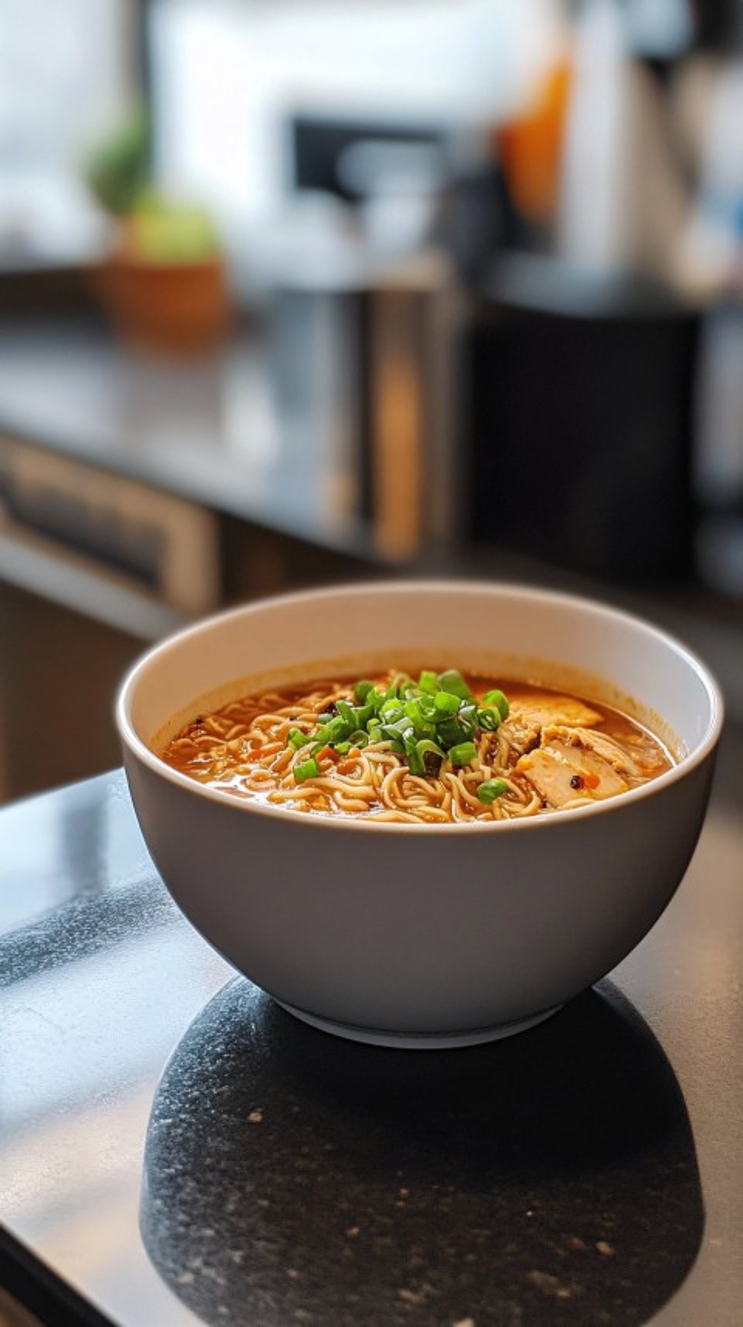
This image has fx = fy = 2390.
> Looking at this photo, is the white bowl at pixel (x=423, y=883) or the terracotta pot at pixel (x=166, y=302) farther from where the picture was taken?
the terracotta pot
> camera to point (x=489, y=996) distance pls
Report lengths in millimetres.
approx. 629 mm
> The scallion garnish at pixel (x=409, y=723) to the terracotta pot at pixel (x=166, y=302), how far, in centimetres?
approx. 185.5 cm
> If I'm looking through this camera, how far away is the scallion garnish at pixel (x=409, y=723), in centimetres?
approx. 68.6 cm
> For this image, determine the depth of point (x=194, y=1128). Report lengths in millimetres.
approx. 630 mm
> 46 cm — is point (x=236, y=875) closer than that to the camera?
no
